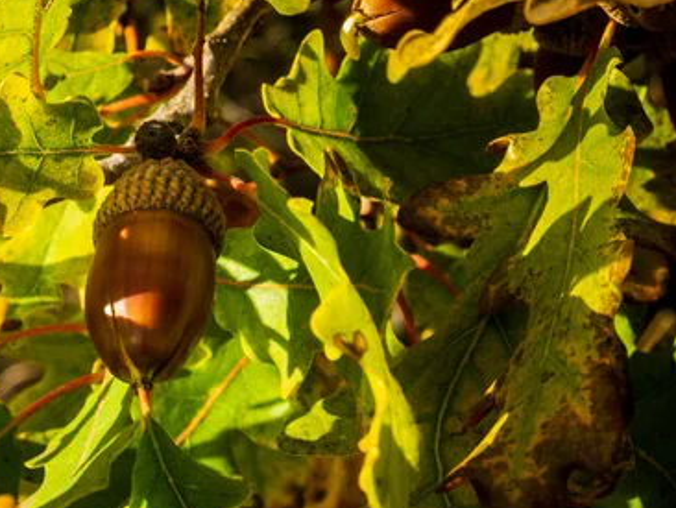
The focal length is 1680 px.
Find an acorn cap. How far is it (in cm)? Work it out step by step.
Pixel: (165, 194)
Edges: (113, 191), (220, 204)
Size in the image = √((220 - 113)² + (204 - 191)²) = 108 px
True size ≈ 1.4 cm
Distance from the camera = focal length · true size / size in the image = 1680 · 1.4 / 108 = 21.8 cm
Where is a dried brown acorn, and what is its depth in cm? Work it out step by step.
Pixel: (154, 270)
Edges: (135, 385), (170, 157)
Size in the image = √((170 - 135)² + (385 - 157)²) = 231 px
True size ≈ 2.9 cm
Distance from the camera = focal length · true size / size in the image = 1680 · 2.9 / 231 = 21.1 cm
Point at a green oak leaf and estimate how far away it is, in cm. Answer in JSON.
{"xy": [558, 300], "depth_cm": 19.8}
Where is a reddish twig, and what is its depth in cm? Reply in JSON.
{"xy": [37, 407], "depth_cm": 24.8}
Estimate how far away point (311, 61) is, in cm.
23.9
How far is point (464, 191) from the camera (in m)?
0.219
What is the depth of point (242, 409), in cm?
25.4
